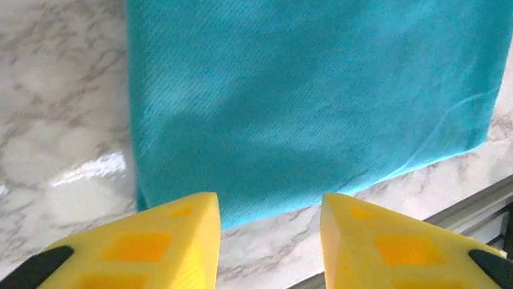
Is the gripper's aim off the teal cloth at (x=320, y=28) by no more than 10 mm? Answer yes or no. no
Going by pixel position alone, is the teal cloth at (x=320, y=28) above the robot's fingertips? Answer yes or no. yes
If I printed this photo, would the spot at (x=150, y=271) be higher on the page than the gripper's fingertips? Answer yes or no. no
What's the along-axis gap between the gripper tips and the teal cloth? 72 mm
